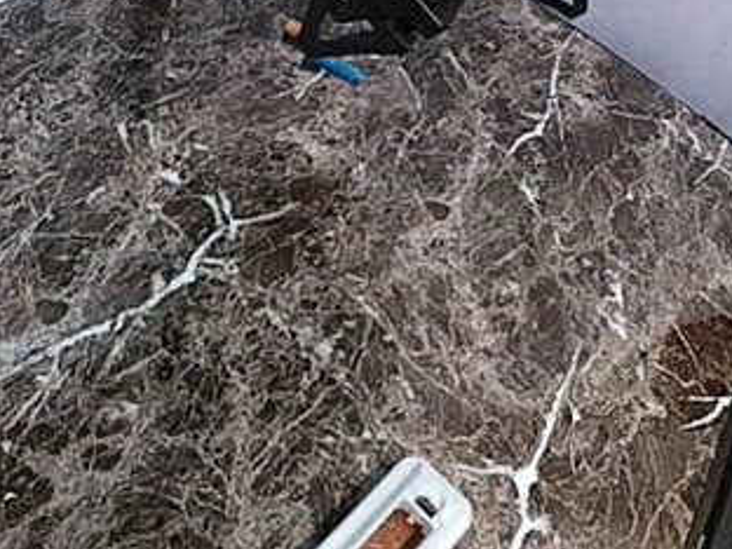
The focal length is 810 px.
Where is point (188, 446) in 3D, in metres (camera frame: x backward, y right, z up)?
(-0.379, -0.085, -0.084)

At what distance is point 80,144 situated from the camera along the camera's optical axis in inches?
17.96

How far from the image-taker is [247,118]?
1.663ft

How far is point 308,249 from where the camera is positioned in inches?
18.32

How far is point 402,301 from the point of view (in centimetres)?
46.7

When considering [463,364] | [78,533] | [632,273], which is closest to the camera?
[78,533]

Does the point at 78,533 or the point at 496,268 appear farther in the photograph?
the point at 496,268

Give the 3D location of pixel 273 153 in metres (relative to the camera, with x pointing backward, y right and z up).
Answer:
(-0.498, -0.057, 0.075)

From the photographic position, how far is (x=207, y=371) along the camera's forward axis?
1.327 feet

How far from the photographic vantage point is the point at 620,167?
1.976 feet

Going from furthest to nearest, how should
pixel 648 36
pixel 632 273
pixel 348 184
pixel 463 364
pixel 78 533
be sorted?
pixel 648 36
pixel 632 273
pixel 348 184
pixel 463 364
pixel 78 533

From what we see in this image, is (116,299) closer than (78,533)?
No

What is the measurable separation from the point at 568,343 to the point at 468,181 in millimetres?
127

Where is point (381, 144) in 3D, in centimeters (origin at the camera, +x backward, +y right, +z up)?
(-53.2, 1.1, 8.6)

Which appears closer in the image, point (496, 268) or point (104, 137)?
point (104, 137)

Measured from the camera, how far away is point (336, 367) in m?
0.430

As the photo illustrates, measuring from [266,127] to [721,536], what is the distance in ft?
1.268

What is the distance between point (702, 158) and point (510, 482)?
37.1 centimetres

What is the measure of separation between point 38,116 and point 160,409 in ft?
0.674

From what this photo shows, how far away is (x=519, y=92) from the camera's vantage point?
0.613 meters

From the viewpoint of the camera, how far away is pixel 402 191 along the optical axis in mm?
514

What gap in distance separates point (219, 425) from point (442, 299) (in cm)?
15.8

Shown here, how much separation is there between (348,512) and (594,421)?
0.169 metres
